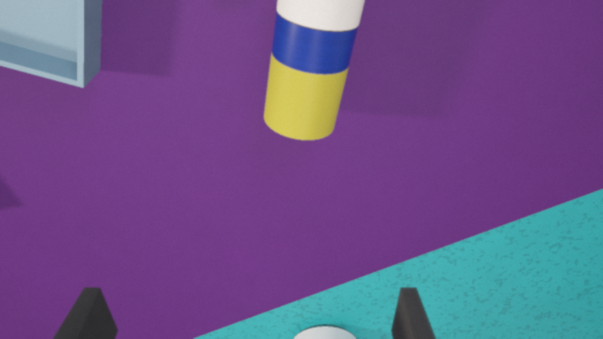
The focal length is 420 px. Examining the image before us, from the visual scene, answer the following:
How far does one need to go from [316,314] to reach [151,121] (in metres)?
0.188

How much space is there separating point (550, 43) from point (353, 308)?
214 mm

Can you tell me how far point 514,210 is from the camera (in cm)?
25.0

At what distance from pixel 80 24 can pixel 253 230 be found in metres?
0.147

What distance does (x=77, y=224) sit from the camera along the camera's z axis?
26.1 centimetres

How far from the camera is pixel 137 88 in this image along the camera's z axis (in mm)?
205

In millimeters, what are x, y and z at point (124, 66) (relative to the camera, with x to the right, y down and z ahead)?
(-83, -49, 198)

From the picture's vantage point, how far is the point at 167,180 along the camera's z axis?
239mm

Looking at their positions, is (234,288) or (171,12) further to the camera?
(234,288)

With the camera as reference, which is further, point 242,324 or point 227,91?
point 242,324

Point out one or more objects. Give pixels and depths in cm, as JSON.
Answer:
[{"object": "battery", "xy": [310, 65], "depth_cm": 16.2}]

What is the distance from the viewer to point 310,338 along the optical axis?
31.3 centimetres

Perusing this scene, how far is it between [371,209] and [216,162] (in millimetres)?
95

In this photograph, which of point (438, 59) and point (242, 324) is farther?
point (242, 324)

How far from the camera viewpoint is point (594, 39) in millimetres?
188

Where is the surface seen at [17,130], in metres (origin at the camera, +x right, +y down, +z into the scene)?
(-0.148, -0.020, 0.220)

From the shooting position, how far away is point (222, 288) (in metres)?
0.297

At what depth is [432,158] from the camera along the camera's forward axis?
22.8cm
